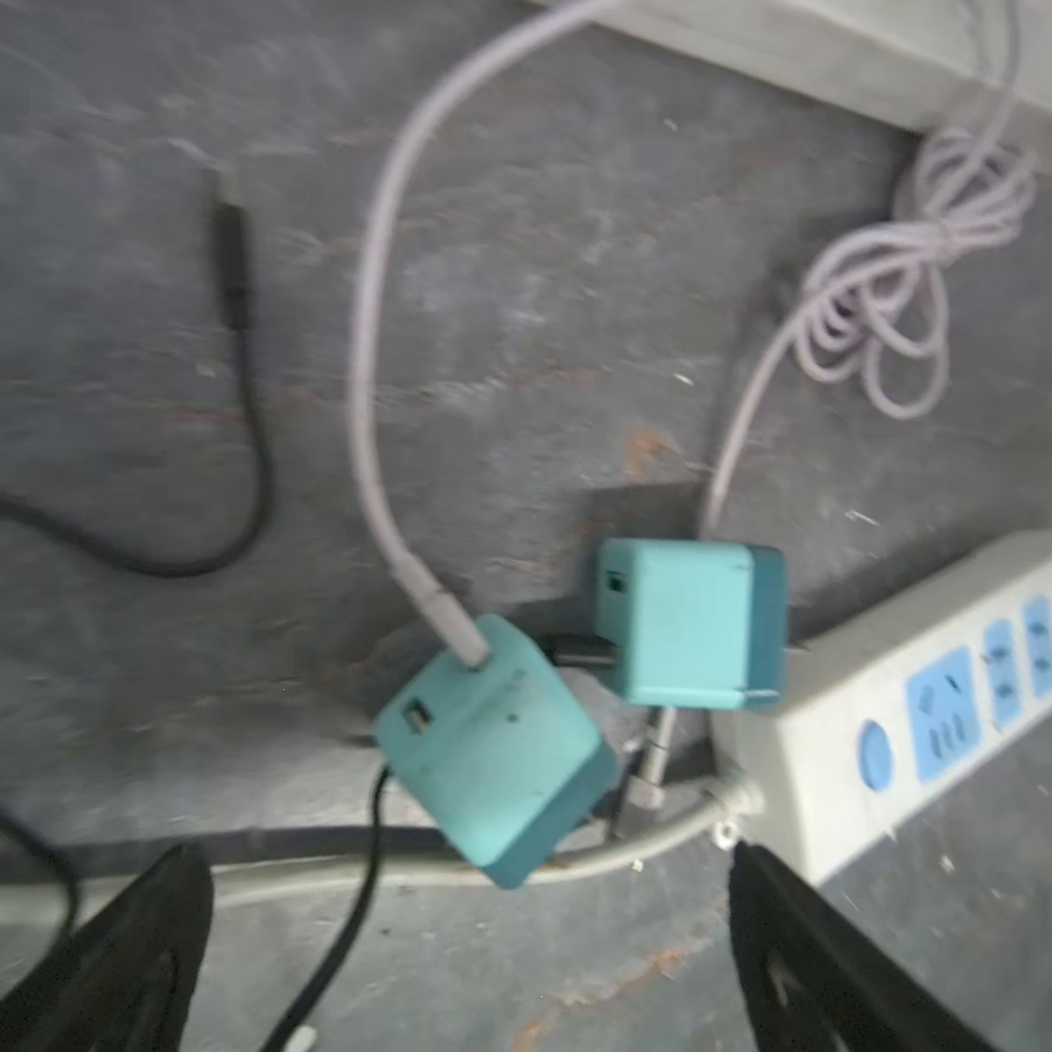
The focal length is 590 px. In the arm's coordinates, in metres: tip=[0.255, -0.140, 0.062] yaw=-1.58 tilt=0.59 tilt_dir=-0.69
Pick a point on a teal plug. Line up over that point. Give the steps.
Teal plug: pixel (494, 757)
Spot straight below the gripper: (397, 780)
Gap right in the image ~ 0.020 m
Gap up in the image ~ 0.004 m
Image right, in the arm's axes = (cos(yaw), sin(yaw)) = (cos(-1.58), sin(-1.58)) = (-0.009, -1.000)
Image up, in the arm's axes = (-sin(yaw), cos(yaw)) = (1.000, -0.009)
Move = gap right * image right + gap up * image up = 0.020 * (-0.009, -1.000) + 0.004 * (1.000, -0.009) = (0.004, -0.020) m
Goal = tip + move = (0.255, -0.140) + (0.004, -0.020) = (0.259, -0.160) m
Distance to move = sqrt(0.004**2 + (-0.020)**2) = 0.02040 m
Already lined up (within 0.02 m)? 0.02040 >= 0.02, so no
